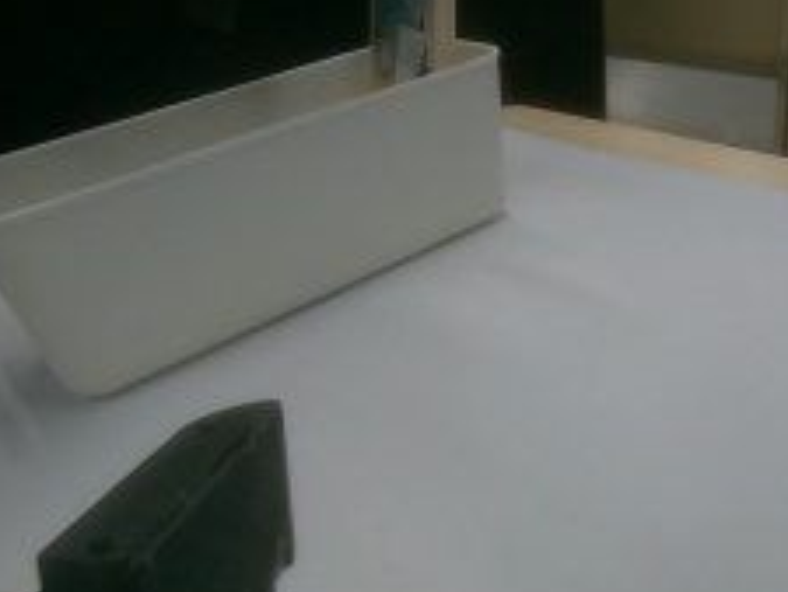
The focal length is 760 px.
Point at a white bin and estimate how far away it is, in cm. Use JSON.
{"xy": [239, 197], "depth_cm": 34.8}
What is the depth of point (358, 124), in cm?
37.0
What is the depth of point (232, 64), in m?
0.628
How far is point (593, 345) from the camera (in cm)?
34.4
